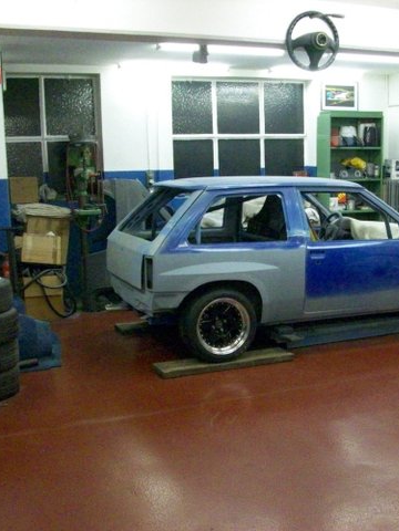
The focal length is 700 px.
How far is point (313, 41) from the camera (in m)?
4.37
